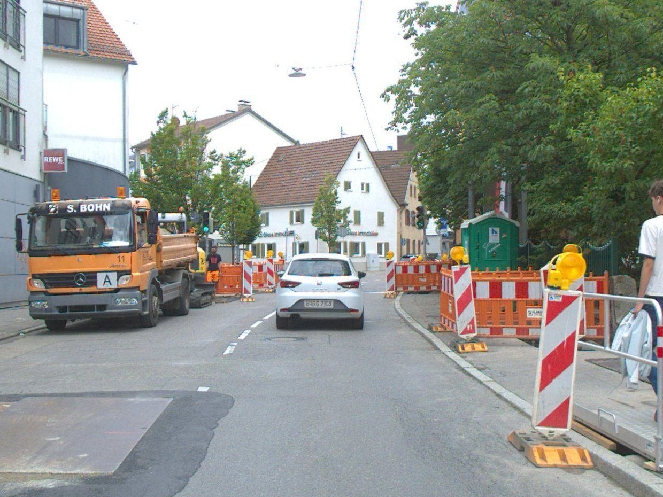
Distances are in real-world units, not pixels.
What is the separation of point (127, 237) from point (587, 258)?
9.07 metres

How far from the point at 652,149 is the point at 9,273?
17.3m

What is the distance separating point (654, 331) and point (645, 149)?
616 centimetres

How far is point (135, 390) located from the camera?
9.33m

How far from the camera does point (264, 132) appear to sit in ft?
257

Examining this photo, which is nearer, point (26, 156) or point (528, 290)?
point (528, 290)

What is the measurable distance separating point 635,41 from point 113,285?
10.8 m

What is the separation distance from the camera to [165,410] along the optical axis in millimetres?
8218

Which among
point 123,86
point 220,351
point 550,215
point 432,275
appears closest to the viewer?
point 220,351

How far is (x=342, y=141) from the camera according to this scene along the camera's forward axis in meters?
73.4

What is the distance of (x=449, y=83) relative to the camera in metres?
17.7

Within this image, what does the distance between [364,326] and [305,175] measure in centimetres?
5719

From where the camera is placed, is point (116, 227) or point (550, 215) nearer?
point (550, 215)

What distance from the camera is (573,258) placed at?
52.5ft

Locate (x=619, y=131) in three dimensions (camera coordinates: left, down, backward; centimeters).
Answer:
(-419, -163, -1274)

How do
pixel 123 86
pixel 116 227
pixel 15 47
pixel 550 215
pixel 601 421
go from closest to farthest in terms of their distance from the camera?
pixel 601 421
pixel 550 215
pixel 116 227
pixel 15 47
pixel 123 86

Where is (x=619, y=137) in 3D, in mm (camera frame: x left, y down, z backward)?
(-4188, -1535, -12711)

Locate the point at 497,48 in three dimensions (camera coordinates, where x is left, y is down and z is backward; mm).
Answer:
(-3777, -4329, -19786)

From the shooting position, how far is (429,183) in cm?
2724

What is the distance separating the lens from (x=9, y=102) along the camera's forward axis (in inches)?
918

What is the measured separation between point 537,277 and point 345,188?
55.2 meters

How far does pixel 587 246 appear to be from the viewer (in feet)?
49.7
